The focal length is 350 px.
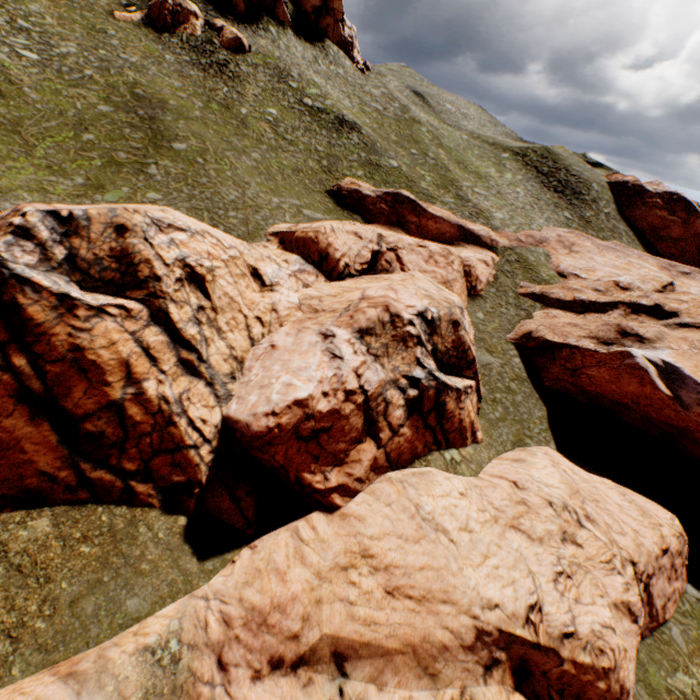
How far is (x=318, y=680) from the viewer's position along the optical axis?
11766 millimetres

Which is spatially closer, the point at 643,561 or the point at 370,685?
the point at 370,685

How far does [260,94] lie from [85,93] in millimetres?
17317

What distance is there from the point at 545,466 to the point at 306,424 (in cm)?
1406

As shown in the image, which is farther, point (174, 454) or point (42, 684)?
point (174, 454)

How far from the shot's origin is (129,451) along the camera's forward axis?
44.8 ft

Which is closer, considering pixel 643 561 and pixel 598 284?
pixel 643 561

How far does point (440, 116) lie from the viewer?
68938 millimetres

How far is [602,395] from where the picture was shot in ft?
82.3

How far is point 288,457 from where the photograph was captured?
14930 millimetres

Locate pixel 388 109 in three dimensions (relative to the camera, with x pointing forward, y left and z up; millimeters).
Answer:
(50844, -5640, 34876)

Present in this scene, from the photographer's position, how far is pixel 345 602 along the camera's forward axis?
12773mm

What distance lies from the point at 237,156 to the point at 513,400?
1212 inches

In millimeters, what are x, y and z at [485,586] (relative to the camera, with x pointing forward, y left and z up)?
(13836, -5340, -9361)

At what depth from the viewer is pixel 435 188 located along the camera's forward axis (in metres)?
41.2

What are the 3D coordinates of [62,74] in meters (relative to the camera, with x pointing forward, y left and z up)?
(29.83, 24.47, 23.44)

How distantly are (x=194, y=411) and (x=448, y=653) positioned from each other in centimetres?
1336

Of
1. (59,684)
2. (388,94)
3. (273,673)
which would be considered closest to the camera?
(59,684)

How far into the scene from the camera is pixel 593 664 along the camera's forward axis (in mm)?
12586

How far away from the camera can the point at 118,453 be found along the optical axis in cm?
1355

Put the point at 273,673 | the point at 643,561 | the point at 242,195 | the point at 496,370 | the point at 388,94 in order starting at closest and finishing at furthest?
the point at 273,673 → the point at 643,561 → the point at 496,370 → the point at 242,195 → the point at 388,94

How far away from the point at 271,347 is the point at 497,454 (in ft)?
49.5

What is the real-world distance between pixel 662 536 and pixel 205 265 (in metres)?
27.4
